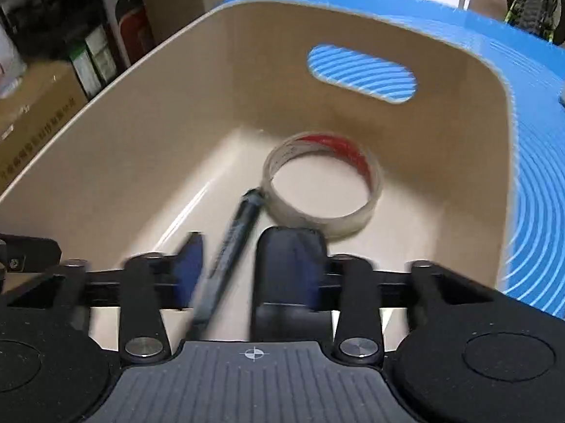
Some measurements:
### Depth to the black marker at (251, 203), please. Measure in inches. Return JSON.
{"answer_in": 10.4}

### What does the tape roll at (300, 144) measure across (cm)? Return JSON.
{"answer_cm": 8.7}

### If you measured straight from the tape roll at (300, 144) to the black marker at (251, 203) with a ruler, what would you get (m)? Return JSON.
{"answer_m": 0.062}

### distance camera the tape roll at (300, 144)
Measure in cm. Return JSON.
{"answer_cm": 28.7}

